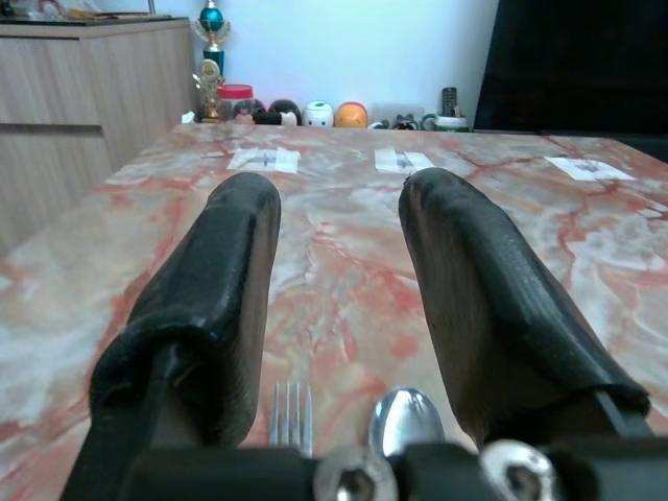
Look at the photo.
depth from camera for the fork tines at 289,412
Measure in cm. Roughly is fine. 25 cm
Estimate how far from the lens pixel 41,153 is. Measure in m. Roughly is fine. 0.83 m
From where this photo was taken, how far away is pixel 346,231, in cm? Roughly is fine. 45 cm
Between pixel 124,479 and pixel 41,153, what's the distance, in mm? 978 mm
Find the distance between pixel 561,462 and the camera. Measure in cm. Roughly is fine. 5 cm
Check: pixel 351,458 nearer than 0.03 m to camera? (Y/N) N
